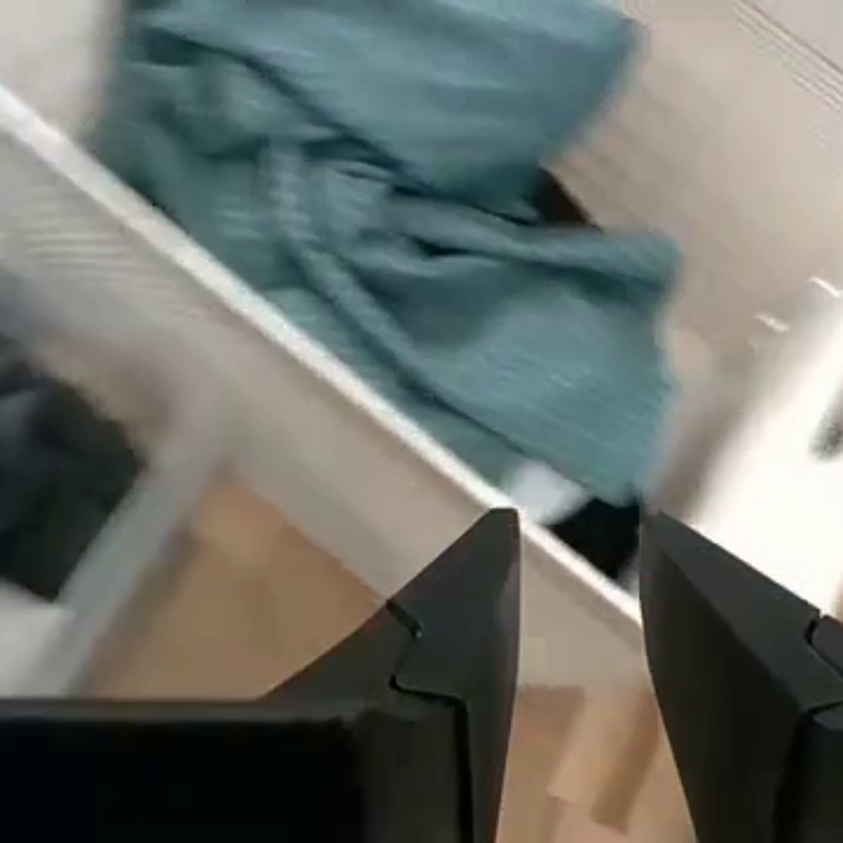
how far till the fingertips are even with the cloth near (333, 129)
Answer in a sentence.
The fingertips would draw even with the cloth near (333, 129) after a forward move of 239 millimeters.

